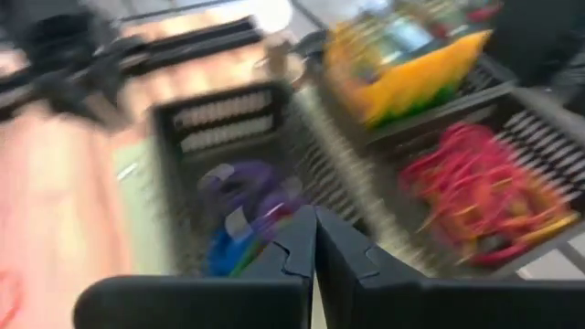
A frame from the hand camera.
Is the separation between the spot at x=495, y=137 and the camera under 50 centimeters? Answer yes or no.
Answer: yes
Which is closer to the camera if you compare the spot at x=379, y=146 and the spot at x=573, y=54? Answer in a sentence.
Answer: The spot at x=379, y=146 is closer.
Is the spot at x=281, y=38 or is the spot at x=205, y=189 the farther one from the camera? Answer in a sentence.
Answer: It would be the spot at x=281, y=38.
